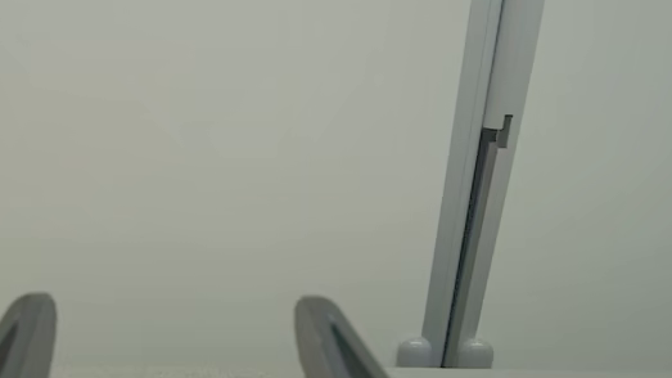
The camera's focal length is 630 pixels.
Operator: does the surface at (377, 273) sit further than 40 cm away from the lens
Robot: Yes
Operator: Which is further off, the surface at (147, 100) or the surface at (657, 224)?
Robot: The surface at (657, 224)
Operator: Guess how far the surface at (662, 89) is from the lens. A rough figure will do.
Robot: About 73 cm
Operator: How long would a straight line from the surface at (180, 99) to the surface at (662, 89) be? A rough figure will do.
Robot: About 48 cm
Operator: I'd like the distance from the camera to the surface at (668, 277). A rough figure will do.
Robot: About 79 cm
